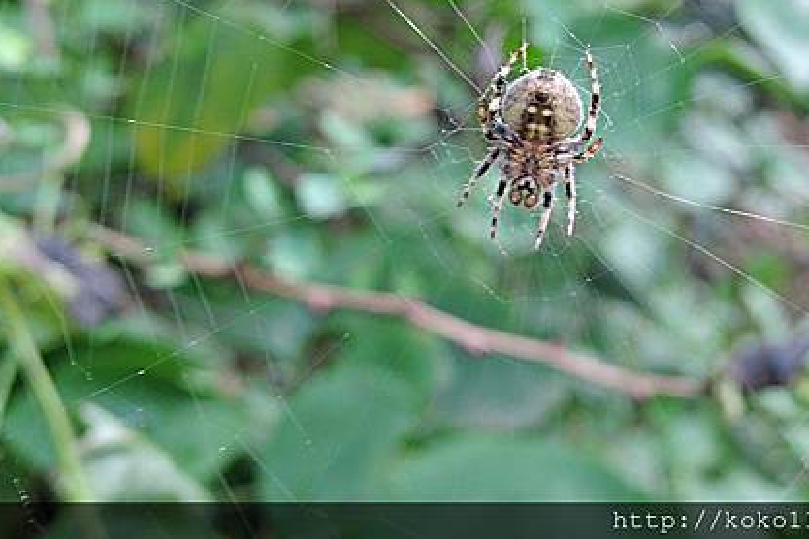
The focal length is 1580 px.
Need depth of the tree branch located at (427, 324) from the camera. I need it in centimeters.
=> The z-distance from the camera to the tree branch located at (427, 324) is 31.0 centimeters.
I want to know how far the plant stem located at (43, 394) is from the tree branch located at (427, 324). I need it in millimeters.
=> Straight-line distance, the plant stem located at (43, 394) to the tree branch located at (427, 324): 73 millimeters.
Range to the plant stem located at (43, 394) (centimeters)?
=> The range from the camera to the plant stem located at (43, 394) is 28.0 centimeters.
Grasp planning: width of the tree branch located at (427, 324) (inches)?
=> The true width of the tree branch located at (427, 324) is 0.2 inches.
